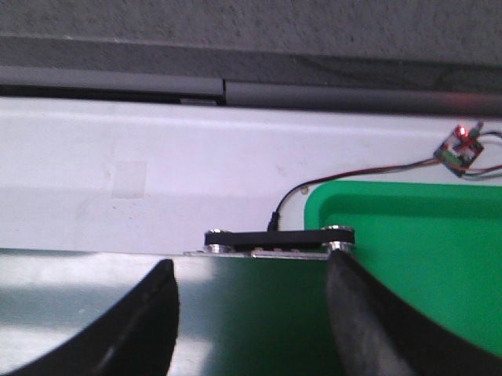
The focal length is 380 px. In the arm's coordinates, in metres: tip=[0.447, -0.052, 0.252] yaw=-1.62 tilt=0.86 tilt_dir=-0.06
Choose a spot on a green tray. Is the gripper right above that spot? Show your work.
Green tray: pixel (429, 238)
Where the gripper would land: (253, 342)
Error right in the picture: about 0.167 m
Error up in the picture: about 0.092 m
Picture right, in the arm's axes = (cos(yaw), sin(yaw)) = (cos(-1.62), sin(-1.62)) = (-0.049, -0.999)
Picture up, in the arm's axes = (-sin(yaw), cos(yaw)) = (0.999, -0.049)
Move = error right * picture right + error up * picture up = 0.167 * (-0.049, -0.999) + 0.092 * (0.999, -0.049) = (0.084, -0.171) m
Target = tip + move = (0.447, -0.052) + (0.084, -0.171) = (0.531, -0.223) m
Distance to move = sqrt(0.084^2 + (-0.171)^2) = 0.191 m
Lined up (within 0.02 m)? 0.191 >= 0.02, so no
